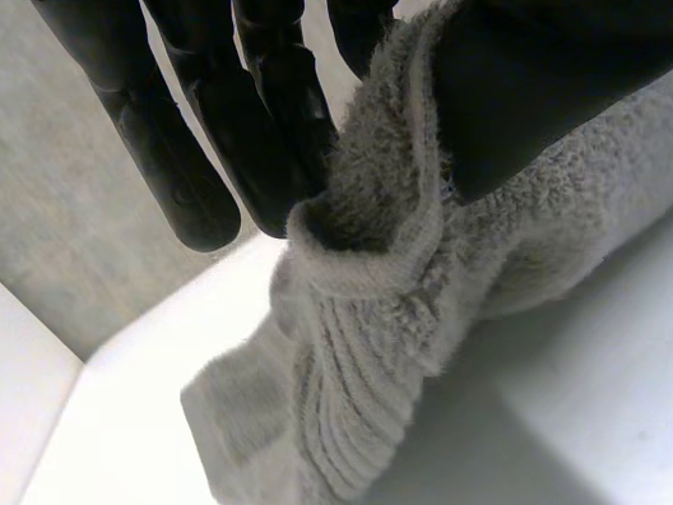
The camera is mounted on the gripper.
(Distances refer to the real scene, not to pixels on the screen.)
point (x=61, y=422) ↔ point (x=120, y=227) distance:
24.9 cm
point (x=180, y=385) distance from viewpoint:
44.3 cm
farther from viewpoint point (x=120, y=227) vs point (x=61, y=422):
Point (x=120, y=227)
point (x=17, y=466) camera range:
47.5 cm
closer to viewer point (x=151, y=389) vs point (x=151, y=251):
Point (x=151, y=389)
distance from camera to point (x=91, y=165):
63.3 cm
